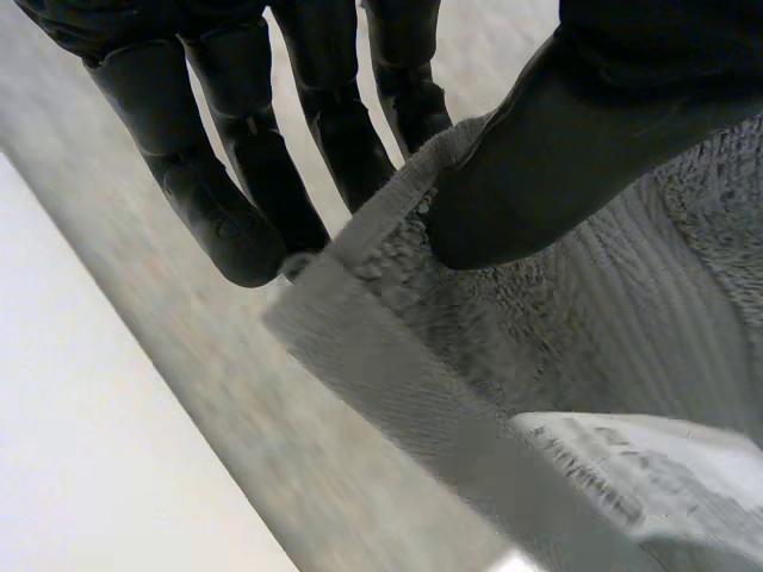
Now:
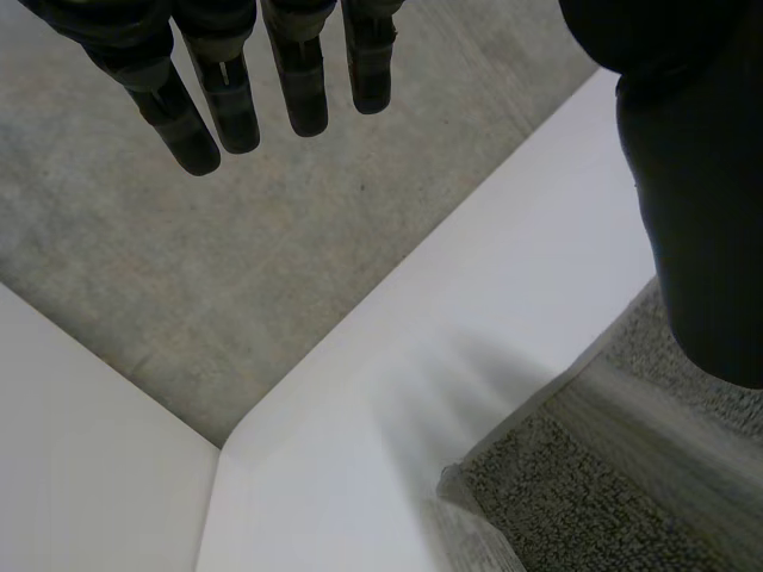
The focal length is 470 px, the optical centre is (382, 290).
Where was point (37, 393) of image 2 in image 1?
out of view
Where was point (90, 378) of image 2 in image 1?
out of view
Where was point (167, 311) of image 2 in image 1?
[353, 531]
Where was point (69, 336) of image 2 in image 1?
[278, 543]
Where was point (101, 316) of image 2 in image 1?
[302, 527]
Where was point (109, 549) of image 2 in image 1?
out of view
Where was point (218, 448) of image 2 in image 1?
out of view
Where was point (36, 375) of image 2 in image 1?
out of view
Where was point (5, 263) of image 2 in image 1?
[246, 475]
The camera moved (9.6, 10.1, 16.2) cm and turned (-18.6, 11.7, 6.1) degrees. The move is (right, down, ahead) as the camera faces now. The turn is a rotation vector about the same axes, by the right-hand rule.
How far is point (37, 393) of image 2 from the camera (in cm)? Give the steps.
In image 1: out of view, so can't triangulate
Depth ≈ 42.4 cm
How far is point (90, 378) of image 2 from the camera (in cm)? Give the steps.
In image 1: out of view, so can't triangulate
Depth ≈ 49.6 cm
